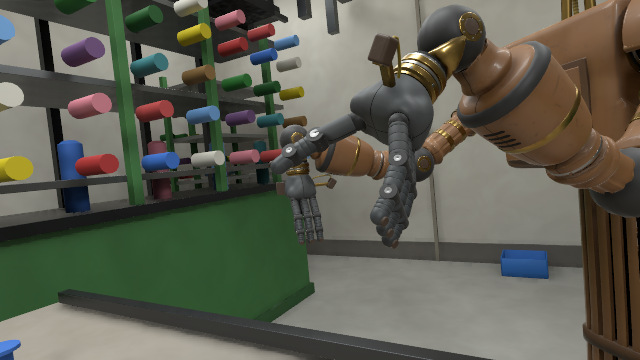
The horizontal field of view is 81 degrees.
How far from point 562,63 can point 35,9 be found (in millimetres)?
2945

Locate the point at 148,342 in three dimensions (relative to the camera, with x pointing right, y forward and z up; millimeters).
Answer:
(-460, 1001, -436)

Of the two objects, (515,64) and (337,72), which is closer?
(515,64)

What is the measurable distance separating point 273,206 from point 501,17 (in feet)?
9.96

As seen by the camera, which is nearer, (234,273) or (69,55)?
(69,55)

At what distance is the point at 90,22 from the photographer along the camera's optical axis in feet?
8.71

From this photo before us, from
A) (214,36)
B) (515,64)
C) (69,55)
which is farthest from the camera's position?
(214,36)

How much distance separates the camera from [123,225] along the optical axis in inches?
82.07

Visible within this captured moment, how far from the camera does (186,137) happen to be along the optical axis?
13.965 ft

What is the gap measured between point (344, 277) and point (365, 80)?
239.7 cm

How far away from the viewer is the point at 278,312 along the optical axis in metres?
3.20

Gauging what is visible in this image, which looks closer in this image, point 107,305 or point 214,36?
point 107,305

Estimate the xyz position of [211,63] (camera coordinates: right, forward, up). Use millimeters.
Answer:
(-803, 2762, 862)

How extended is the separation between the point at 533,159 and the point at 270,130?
302.5 centimetres

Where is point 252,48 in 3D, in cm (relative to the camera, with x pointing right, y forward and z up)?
(-64.6, 357.3, 125.9)

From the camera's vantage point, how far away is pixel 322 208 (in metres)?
5.13

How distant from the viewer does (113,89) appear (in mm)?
2206

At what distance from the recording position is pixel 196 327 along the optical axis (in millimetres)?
1016

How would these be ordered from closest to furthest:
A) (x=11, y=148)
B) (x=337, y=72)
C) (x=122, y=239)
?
(x=122, y=239) < (x=11, y=148) < (x=337, y=72)

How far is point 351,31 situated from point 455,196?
239.4 centimetres

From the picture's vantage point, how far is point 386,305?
3226 millimetres

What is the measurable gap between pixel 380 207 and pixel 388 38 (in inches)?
5.90

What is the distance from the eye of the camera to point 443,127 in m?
1.03
